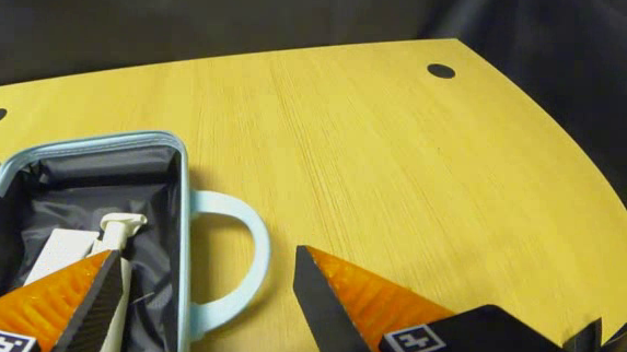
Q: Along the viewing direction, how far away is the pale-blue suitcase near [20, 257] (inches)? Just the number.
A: 10.5
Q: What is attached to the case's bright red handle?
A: The handle is pale blue, not red, and nothing is attached to it.
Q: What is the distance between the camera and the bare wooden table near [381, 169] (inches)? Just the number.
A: 17.3
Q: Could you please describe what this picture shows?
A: The picture shows an open, dark-lined case with white items inside on a wood-grain table, with orange and black gripper fingers in the foreground.
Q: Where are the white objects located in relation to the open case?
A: The white objects are inside the open case.
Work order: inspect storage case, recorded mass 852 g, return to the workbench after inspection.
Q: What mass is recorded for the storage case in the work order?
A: 852 g
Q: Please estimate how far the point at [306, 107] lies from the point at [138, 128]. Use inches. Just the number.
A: 10.2
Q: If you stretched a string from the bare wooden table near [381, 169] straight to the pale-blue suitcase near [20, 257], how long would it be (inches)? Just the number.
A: 17.2
